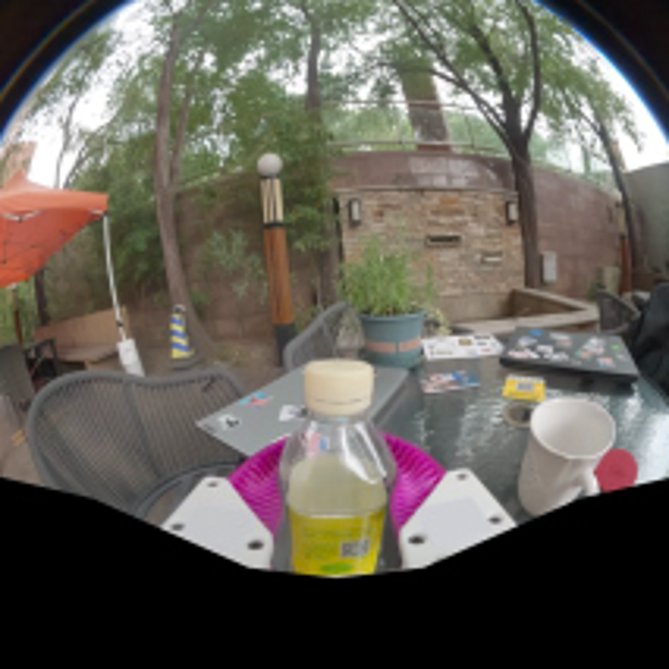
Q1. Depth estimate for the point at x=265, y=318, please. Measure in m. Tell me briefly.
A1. Around 2.98 m.

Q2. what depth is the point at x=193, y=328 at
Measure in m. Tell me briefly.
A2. About 2.74 m from the camera.

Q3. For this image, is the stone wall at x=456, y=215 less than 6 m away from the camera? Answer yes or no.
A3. Yes

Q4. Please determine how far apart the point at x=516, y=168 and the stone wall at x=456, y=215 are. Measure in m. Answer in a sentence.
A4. It's about 1.35 m.

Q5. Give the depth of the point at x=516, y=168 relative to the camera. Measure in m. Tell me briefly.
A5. Depth: 2.67 m.

